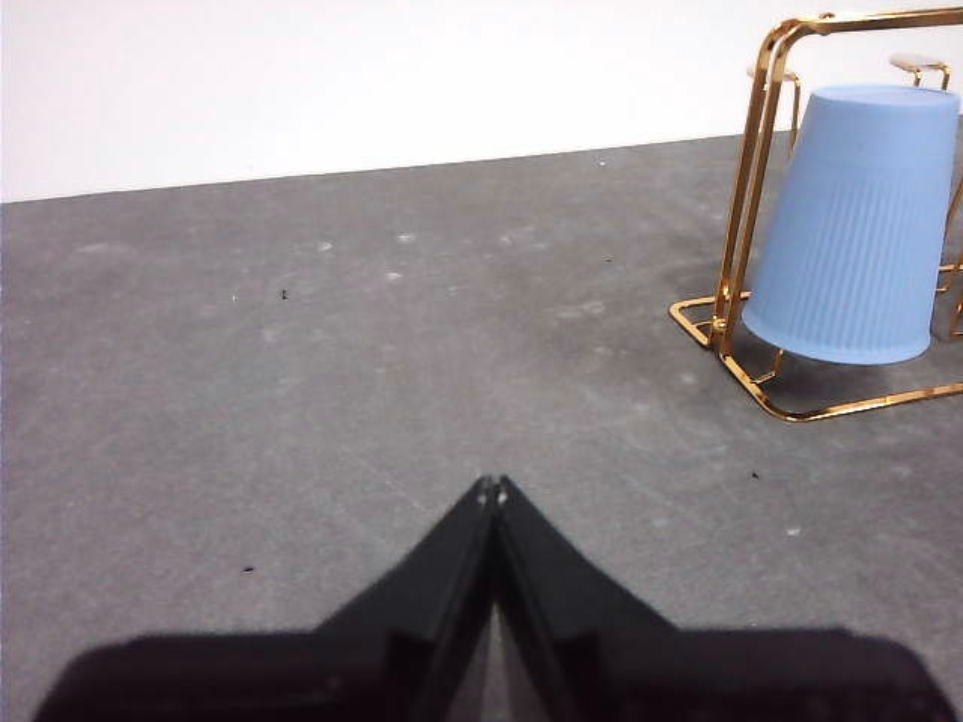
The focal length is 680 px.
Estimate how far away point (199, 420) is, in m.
0.355
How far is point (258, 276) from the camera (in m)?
0.502
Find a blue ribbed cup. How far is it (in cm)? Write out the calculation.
Position in the image: (844, 285)
Opposite edges: (832, 359), (868, 86)
Apparent span = √((868 − 832)² + (359 − 86)²) = 275 px
True span ≈ 11.5 cm
Distance from the camera = focal length × true span / apparent span = 680 × 11.5 / 275 = 28.4 cm
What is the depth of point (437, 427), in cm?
34.6
